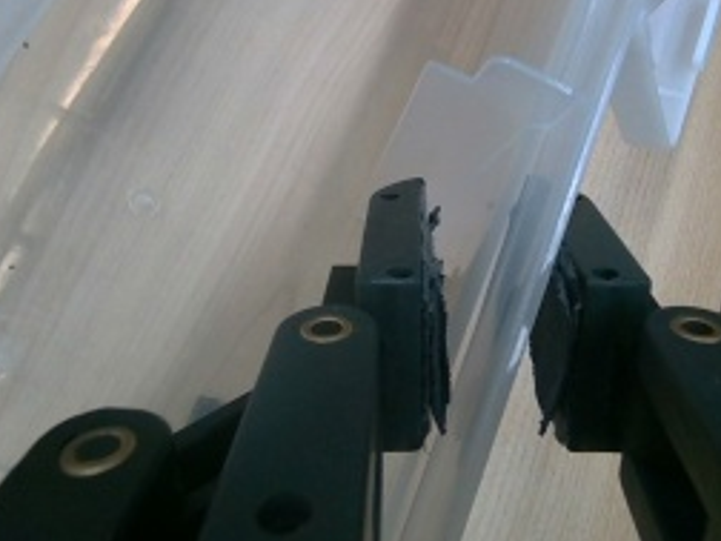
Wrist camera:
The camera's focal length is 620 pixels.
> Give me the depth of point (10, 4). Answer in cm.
17.5
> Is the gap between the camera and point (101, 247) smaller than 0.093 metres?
No.
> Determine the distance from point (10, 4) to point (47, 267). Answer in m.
0.073
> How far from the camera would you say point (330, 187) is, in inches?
7.0
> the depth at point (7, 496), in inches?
2.3
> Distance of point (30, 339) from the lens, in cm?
16.4
